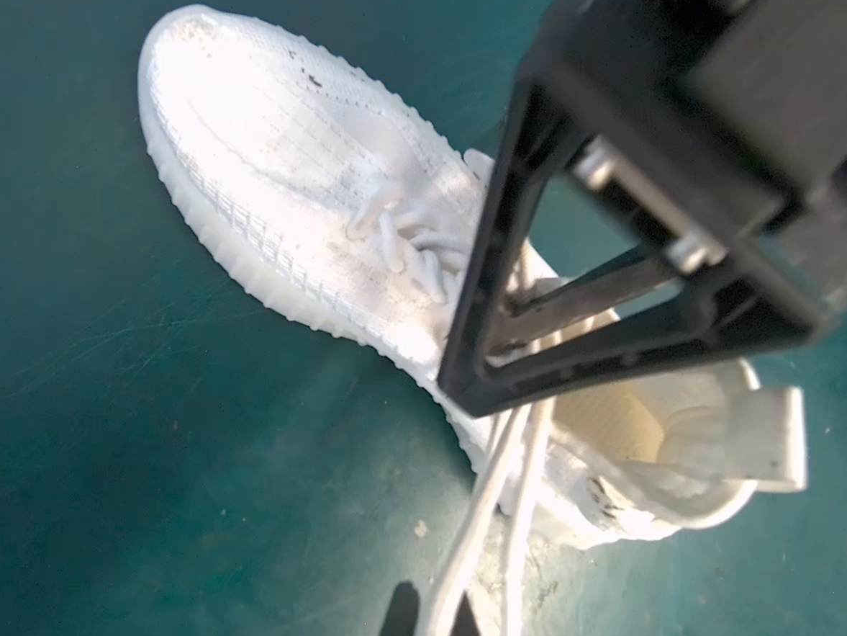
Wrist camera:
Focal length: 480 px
Operator: Check: the shoe lies to the left of the end effector? Yes or no?
Robot: yes
Operator: In the gripper's own coordinates, how far up or down is the shoe from its approach axis in cm? Answer in a sentence.
Robot: For the arm to point straight at the shoe, its up/down shift in the gripper's own frame is 4.7 cm up.
Operator: How much does the wrist need to advance for the fingertips to be even with the shoe in cm? Answer in a sentence.
Robot: Measured along the approach axis, the fingertips are short of the shoe by 10.2 cm.
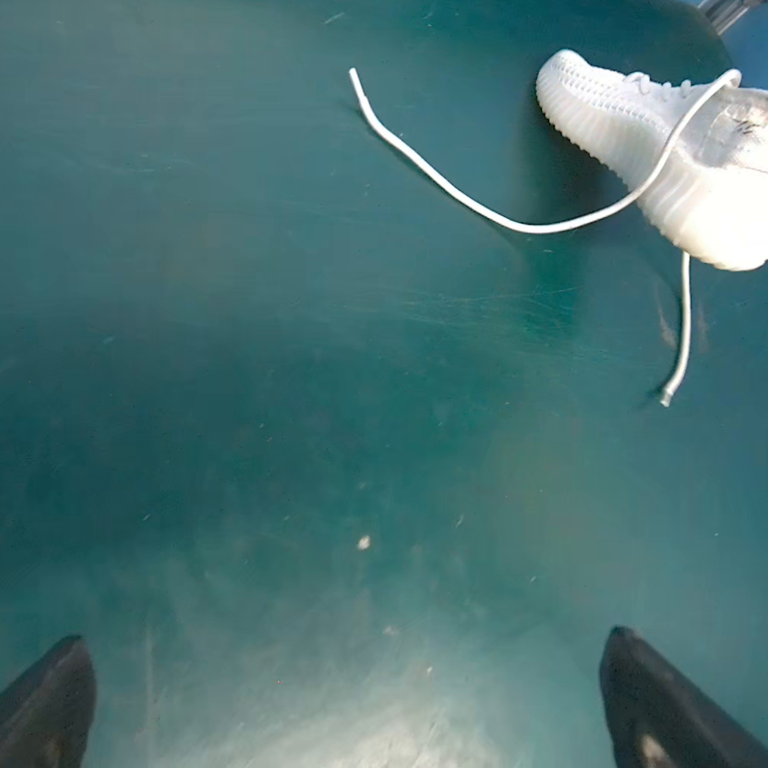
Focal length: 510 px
Operator: Check: the off-white shoe lies to the left of the end effector? Yes or no?
Robot: no
Operator: In the gripper's own coordinates, how far up or down is the off-white shoe from its approach axis in cm? Answer in a sentence.
Robot: For the arm to point straight at the off-white shoe, its up/down shift in the gripper's own frame is 2.9 cm up.
Operator: How much does the wrist need to advance for the fingertips to be even with the off-white shoe in cm? Answer in a sentence.
Robot: Measured along the approach axis, the fingertips are short of the off-white shoe by 24.5 cm.
